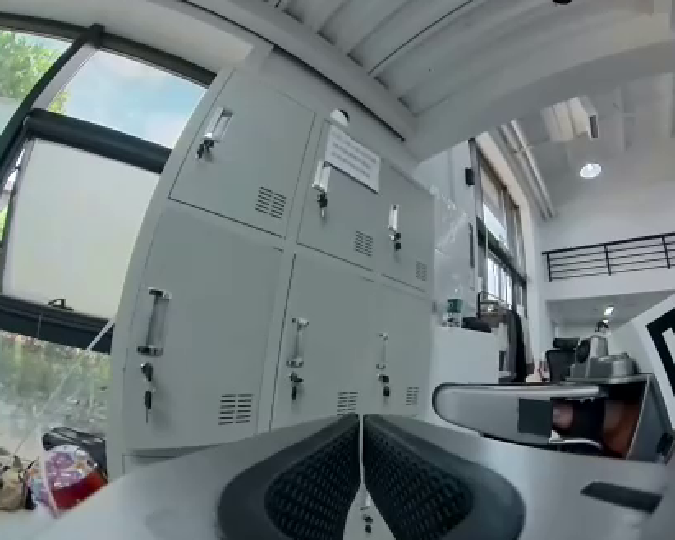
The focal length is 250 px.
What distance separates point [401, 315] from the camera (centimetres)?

77.2 cm

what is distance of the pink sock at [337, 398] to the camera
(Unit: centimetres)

This photo doesn't show any pink sock.

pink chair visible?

No

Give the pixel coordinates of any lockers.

[291, 317]

